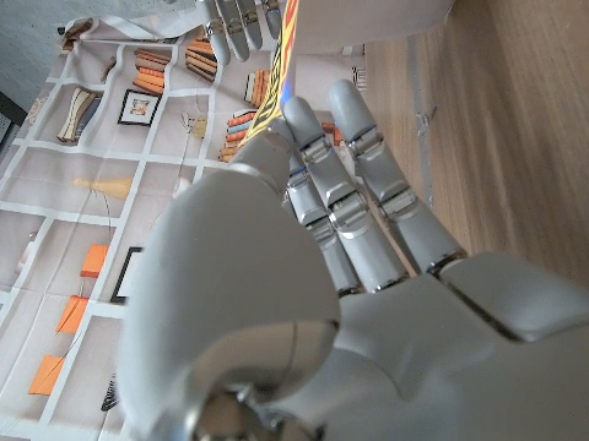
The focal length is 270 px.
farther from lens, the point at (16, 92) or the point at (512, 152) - The point at (16, 92)
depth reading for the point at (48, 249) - 22.2 in
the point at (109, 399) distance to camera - 17.9 in
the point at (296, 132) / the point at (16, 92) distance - 68.6 in
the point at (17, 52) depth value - 41.9 in
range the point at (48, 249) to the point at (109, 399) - 12.4 in
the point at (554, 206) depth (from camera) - 5.4 in
